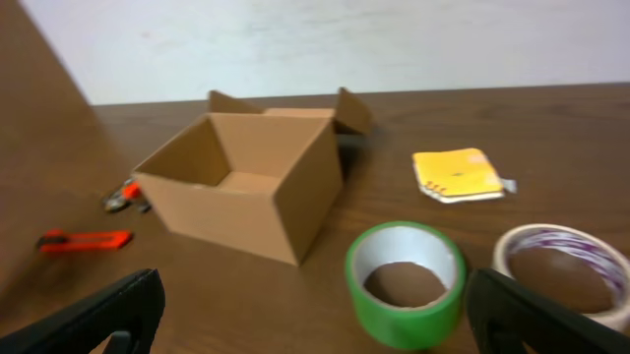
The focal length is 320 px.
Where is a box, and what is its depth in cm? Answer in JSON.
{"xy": [239, 181], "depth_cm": 46.6}
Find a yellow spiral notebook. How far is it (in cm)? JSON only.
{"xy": [456, 173], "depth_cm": 35.4}
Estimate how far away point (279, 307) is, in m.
0.293
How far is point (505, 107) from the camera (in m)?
0.474
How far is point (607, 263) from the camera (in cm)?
25.1
